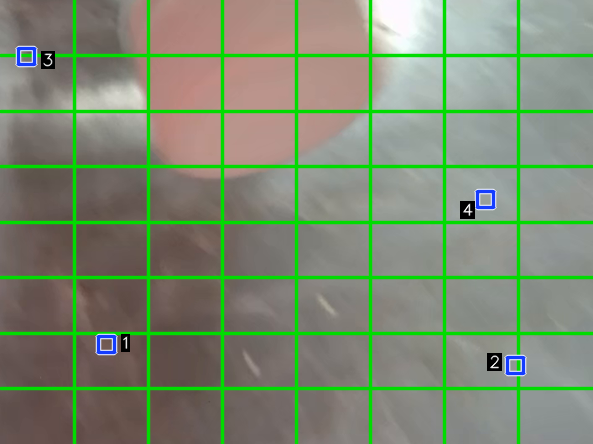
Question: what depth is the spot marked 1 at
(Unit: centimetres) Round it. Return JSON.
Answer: {"value_cm": 10}

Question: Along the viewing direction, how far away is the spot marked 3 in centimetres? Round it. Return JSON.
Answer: {"value_cm": 11}

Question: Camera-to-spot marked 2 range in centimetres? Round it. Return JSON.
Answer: {"value_cm": 12}

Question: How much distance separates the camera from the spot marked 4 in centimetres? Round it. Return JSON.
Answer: {"value_cm": 13}

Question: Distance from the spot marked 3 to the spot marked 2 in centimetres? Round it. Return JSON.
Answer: {"value_cm": 11}

